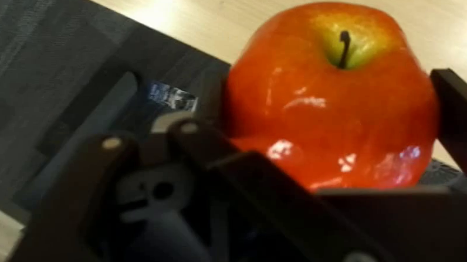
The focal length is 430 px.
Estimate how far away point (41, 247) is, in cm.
7.7
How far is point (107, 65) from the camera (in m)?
1.414
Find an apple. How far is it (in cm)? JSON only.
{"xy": [331, 106], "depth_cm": 13.1}
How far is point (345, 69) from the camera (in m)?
0.143
